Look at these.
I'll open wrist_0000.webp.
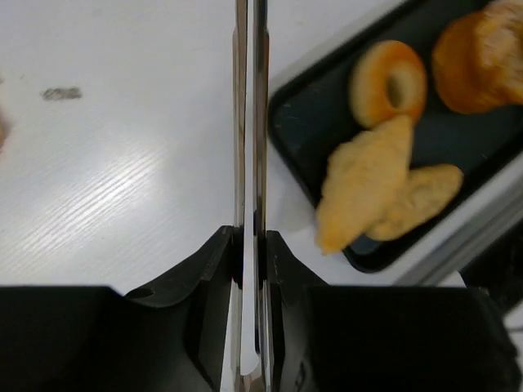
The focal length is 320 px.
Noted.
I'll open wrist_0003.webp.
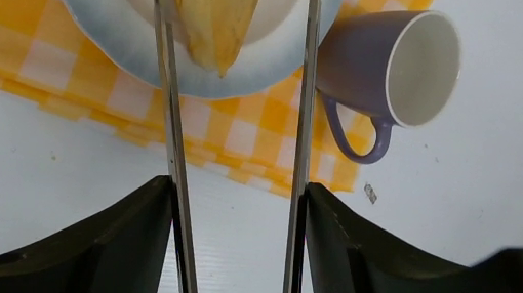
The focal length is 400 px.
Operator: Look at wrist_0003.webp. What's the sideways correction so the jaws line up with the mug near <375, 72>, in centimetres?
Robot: 8.7 cm to the right
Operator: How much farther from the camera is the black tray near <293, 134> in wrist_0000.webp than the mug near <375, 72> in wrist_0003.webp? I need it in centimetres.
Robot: 7.8 cm
